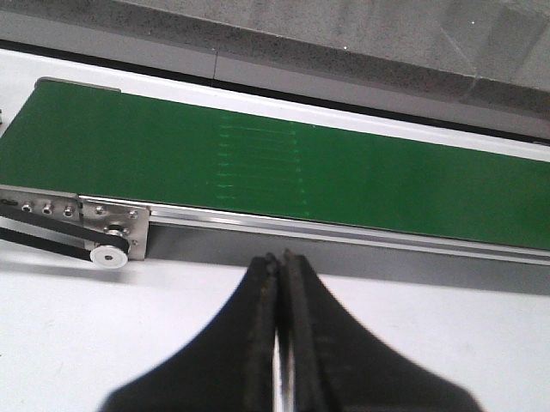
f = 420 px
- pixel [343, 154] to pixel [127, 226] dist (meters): 0.22
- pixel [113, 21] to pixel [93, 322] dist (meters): 0.39
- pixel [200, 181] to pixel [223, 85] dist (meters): 0.29
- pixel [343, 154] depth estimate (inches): 17
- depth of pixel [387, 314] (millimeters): 393
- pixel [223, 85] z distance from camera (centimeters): 62
